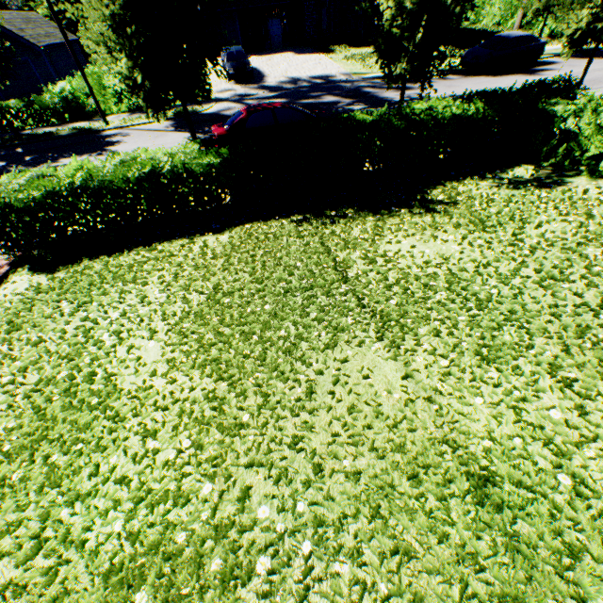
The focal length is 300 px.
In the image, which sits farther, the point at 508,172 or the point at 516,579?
the point at 508,172

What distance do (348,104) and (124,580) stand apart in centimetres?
1925

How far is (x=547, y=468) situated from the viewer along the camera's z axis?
8.05 feet

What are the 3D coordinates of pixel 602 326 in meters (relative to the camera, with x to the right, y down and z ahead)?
(3.72, 0.31, 3.72)

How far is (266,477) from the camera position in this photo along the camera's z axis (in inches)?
106

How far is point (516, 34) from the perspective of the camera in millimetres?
18188

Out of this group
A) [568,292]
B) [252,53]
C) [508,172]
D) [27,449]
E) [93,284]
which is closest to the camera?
[27,449]

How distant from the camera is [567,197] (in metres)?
6.58

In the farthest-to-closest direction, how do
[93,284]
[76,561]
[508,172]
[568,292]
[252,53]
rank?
[252,53]
[508,172]
[93,284]
[568,292]
[76,561]

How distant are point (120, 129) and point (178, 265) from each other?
15508 mm

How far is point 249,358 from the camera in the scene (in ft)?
13.3

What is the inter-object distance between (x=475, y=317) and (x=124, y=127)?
2023 centimetres

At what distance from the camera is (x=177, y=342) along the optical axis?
4406 millimetres

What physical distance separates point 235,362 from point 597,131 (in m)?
9.42

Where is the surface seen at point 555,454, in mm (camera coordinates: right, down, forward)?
(2115, 1275, 2512)

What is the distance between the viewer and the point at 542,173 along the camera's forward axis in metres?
8.02

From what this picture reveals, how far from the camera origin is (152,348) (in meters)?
4.48

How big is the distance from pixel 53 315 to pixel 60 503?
12.2ft

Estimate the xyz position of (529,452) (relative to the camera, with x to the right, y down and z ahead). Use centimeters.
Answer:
(193, 128, 255)

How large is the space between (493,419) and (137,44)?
32.3 ft

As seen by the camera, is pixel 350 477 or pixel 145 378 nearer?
pixel 350 477

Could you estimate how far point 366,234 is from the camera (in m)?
6.45

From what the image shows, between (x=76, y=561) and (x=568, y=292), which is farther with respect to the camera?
(x=568, y=292)
